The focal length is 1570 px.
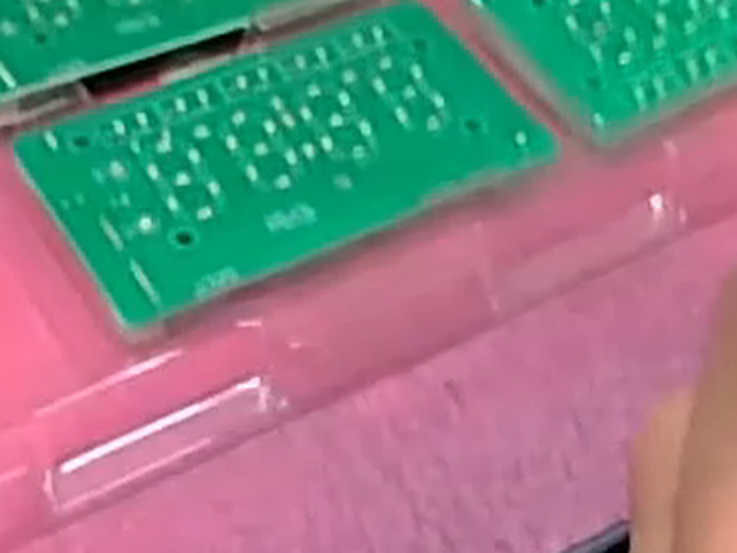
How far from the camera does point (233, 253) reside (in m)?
0.321

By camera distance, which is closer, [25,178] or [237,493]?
[237,493]

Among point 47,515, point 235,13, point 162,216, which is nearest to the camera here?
point 47,515

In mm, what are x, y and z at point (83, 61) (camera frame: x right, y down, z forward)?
(-64, -49, 351)

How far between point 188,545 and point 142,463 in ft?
0.063

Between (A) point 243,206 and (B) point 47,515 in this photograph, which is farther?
(A) point 243,206

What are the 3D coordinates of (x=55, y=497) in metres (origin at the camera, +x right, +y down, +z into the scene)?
(-0.058, 0.041, 0.288)

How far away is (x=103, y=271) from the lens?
316mm

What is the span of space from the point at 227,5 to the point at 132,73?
32 mm

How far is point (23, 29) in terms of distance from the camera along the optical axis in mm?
359

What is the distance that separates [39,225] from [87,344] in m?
0.031

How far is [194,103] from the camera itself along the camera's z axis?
13.70 inches

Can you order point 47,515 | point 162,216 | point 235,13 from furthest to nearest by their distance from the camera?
point 235,13, point 162,216, point 47,515

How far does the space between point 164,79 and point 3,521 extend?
0.115 metres

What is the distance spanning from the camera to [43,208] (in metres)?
0.326

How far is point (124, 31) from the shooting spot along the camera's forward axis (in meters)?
0.361

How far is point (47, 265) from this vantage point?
12.58 inches

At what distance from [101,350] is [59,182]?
42 millimetres

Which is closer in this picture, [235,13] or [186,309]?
[186,309]

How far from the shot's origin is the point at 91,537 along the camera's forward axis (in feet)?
0.940

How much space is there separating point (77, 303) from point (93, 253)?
0.011 m

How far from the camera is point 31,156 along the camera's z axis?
13.20 inches

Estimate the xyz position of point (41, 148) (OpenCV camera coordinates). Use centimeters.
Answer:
(-7.1, -2.8, 33.6)
